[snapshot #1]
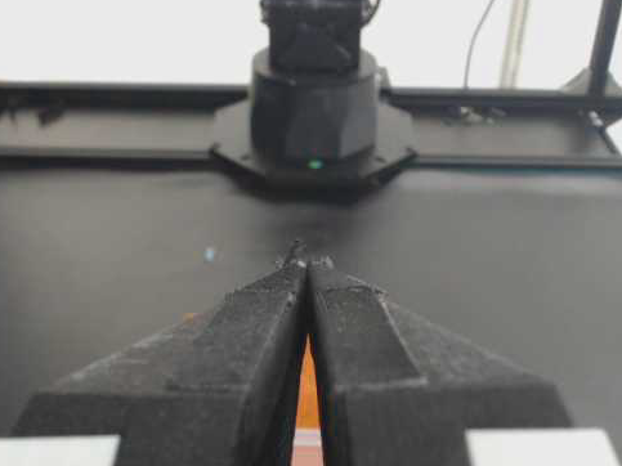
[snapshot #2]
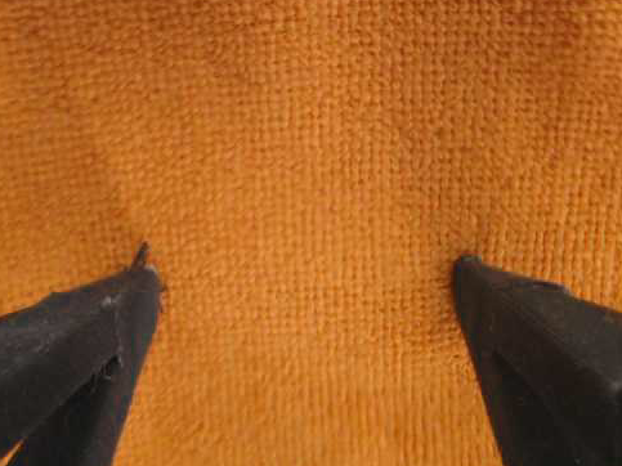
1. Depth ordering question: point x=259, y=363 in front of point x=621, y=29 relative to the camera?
No.
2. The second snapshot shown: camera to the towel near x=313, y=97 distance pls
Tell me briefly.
About 160 millimeters.
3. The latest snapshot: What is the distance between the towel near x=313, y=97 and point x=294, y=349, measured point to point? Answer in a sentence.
I get 53 millimeters.
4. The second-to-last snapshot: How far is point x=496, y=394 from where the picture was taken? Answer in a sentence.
It's roughly 100 millimeters from the lens.
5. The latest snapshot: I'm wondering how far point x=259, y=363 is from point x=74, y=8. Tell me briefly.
~81 millimeters
